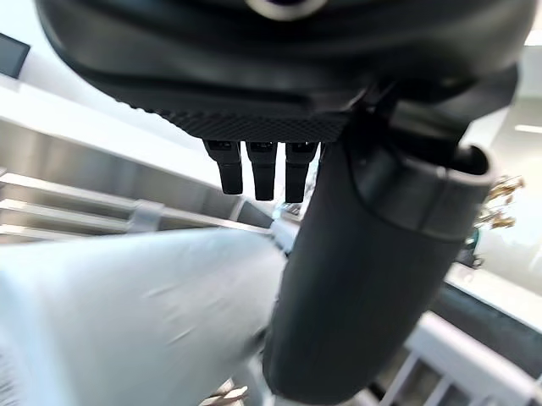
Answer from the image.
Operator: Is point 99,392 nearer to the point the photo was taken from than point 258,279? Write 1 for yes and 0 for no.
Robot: 1
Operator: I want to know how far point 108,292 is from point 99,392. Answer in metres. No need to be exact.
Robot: 0.03
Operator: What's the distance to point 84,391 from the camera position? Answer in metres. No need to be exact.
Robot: 0.07
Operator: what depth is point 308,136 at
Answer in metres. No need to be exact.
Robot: 0.07
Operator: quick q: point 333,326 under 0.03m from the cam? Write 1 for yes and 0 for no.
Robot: 0
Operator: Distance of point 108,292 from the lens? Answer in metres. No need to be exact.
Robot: 0.09
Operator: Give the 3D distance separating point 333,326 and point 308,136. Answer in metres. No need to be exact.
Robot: 0.05
